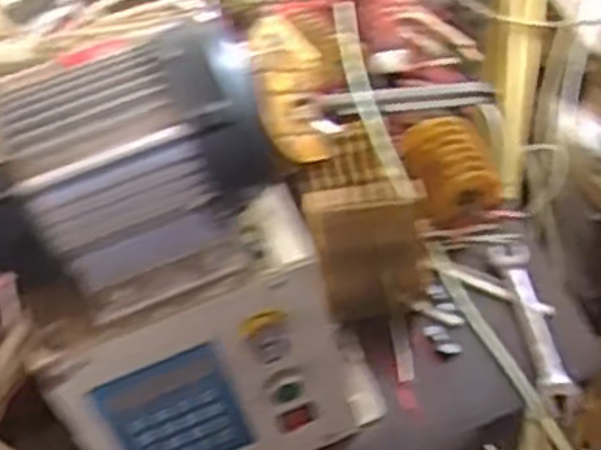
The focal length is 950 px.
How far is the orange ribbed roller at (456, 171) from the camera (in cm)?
95.9
